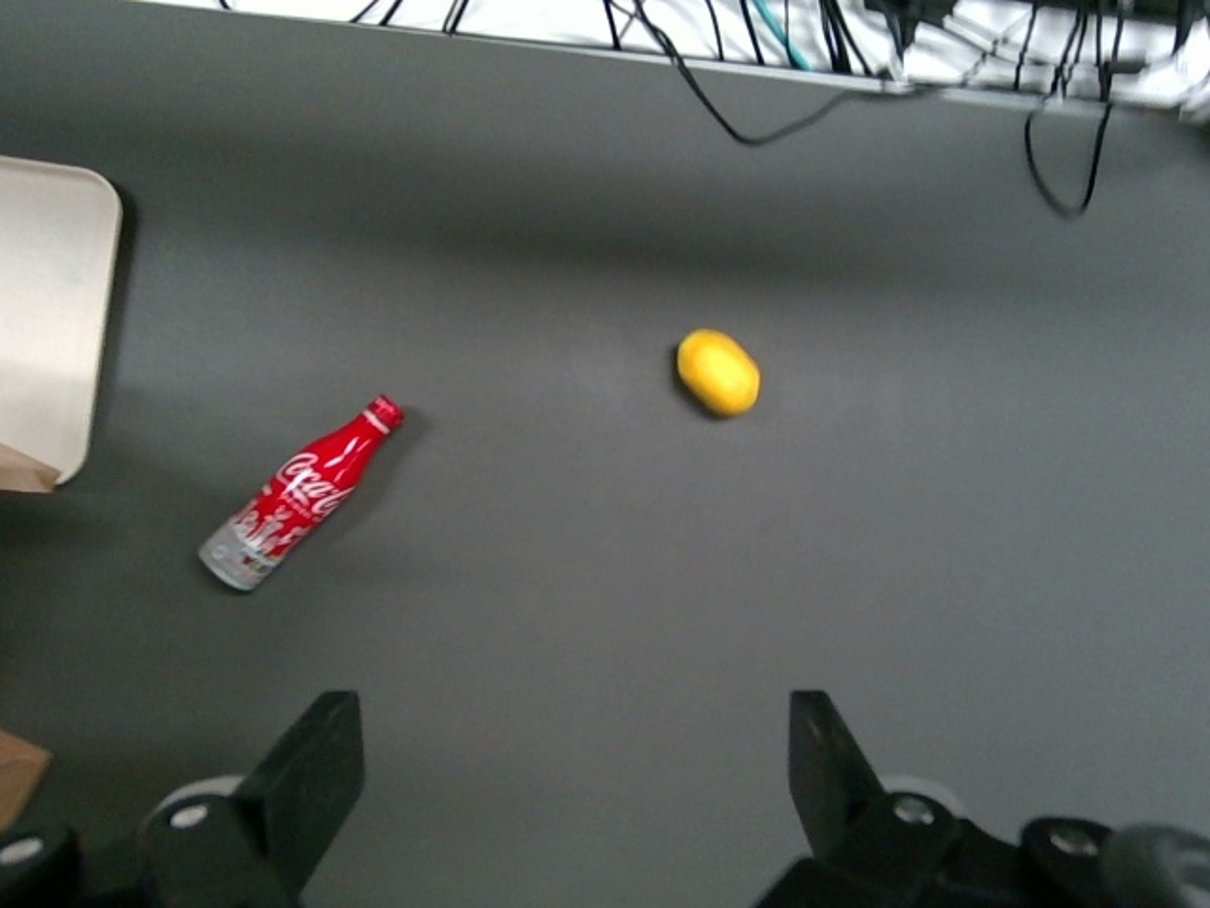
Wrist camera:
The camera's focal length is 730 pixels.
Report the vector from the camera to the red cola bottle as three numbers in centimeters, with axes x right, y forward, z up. [-24.9, 57.2, -3.1]
